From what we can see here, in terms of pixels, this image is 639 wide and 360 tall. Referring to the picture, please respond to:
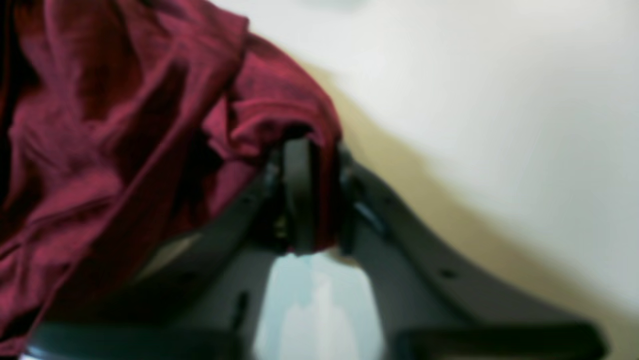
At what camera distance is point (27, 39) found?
5.77 inches

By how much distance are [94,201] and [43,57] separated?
8.7 cm

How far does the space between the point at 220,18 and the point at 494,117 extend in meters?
0.147

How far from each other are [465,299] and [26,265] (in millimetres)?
190

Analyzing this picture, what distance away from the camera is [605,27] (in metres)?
0.135

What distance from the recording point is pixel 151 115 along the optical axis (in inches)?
5.09

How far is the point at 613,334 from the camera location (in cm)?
11.4

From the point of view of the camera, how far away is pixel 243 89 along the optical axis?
5.10 inches

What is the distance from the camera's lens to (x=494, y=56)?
0.139 metres

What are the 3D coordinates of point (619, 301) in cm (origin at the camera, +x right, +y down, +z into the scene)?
(13.0, 5.3, 11.6)

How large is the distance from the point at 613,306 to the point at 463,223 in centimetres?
7.1

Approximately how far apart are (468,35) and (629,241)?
121 millimetres

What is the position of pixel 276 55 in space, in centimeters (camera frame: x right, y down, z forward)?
(-2.1, -6.1, 13.4)

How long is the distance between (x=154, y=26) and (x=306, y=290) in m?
0.157

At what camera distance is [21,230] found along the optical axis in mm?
140

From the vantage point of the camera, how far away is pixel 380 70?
0.472ft

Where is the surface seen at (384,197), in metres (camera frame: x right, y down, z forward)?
(0.020, 0.005, 0.085)

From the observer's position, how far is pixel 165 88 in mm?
130
